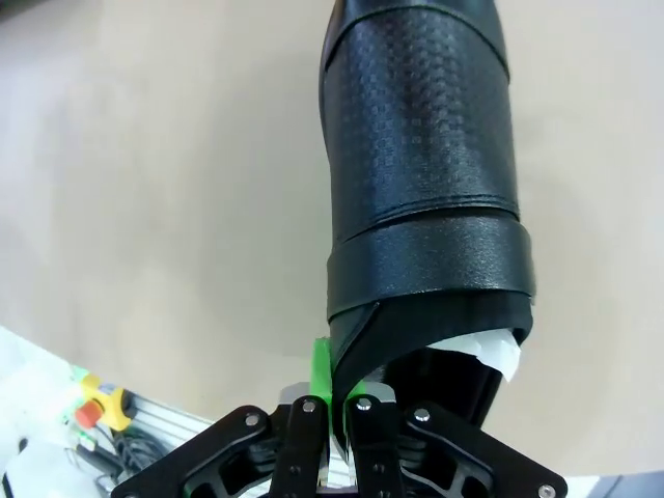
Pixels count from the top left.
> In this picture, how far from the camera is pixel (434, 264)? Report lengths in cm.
9.6 cm.
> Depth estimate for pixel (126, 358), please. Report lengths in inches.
12.6 in.
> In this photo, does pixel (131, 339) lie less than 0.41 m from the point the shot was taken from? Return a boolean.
True
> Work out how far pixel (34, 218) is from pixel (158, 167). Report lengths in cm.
18.1 cm.
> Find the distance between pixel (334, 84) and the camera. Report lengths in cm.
12.4 cm.
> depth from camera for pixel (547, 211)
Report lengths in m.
0.215 m.
